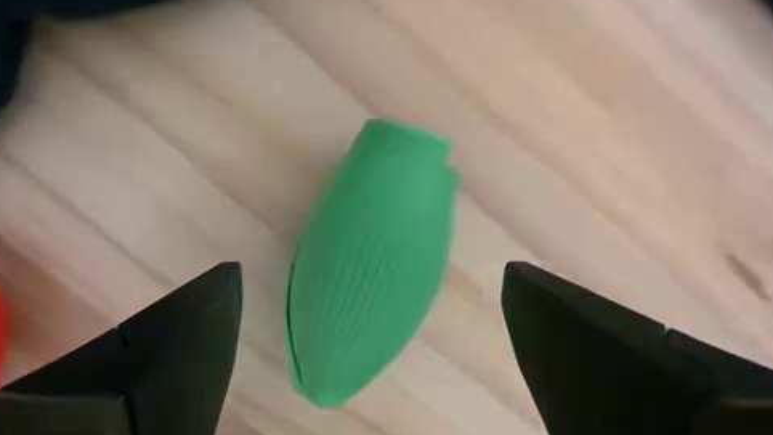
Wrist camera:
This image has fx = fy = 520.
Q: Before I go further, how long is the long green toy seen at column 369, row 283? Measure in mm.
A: It's 84 mm long.
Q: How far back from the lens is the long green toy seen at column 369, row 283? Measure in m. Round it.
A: It's roughly 0.14 m from the lens.
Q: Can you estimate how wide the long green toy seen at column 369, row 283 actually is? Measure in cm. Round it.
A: Roughly 4 cm.
